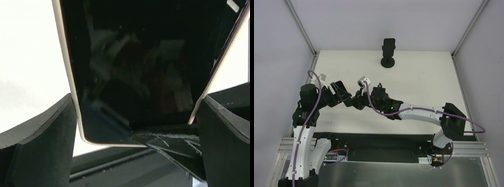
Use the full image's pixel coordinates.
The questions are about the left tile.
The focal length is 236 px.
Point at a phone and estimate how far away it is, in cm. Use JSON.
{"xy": [147, 31], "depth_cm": 9.4}
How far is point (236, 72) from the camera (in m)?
0.796
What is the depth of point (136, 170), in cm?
47.3
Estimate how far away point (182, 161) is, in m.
0.180
